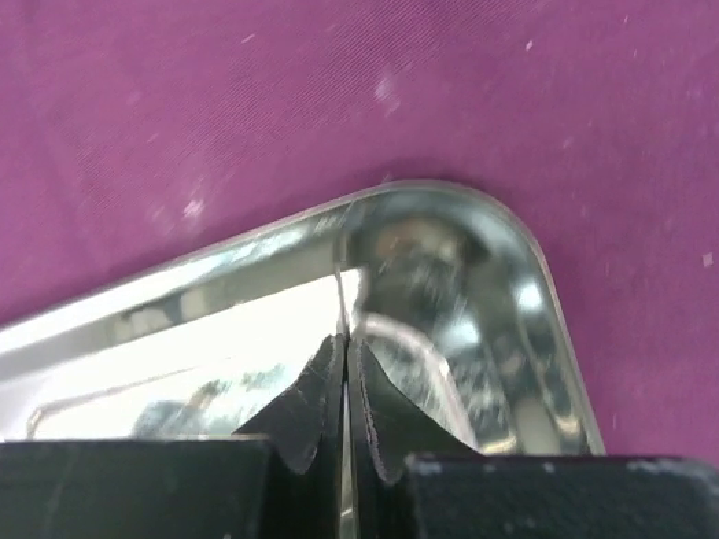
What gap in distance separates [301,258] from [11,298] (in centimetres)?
10.9

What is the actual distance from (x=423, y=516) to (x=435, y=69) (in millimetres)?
120

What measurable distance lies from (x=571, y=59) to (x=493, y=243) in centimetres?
4.7

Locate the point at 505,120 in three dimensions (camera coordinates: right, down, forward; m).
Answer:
(0.036, -0.036, 0.133)

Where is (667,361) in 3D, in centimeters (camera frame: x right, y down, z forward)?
(8.3, 2.5, 14.5)

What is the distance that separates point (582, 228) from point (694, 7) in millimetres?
53

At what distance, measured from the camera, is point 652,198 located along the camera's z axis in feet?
0.434

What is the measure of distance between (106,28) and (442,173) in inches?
3.87

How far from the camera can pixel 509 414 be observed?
16.0 cm

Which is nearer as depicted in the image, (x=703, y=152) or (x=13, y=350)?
(x=703, y=152)

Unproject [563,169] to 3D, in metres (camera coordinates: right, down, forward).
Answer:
(0.050, -0.025, 0.134)

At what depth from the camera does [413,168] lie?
0.141m

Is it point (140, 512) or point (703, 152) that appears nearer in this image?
point (140, 512)

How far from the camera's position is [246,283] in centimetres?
16.2

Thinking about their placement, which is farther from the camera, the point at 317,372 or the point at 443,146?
the point at 443,146

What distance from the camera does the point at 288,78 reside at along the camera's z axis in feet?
0.459

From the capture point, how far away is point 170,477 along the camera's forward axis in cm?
3.2

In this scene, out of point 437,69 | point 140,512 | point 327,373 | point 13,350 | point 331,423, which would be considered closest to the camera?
point 140,512

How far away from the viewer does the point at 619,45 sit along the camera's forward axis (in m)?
0.123

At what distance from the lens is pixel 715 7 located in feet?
0.383

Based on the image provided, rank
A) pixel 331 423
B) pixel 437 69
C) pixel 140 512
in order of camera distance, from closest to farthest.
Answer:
1. pixel 140 512
2. pixel 331 423
3. pixel 437 69

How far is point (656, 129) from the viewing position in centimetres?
12.7
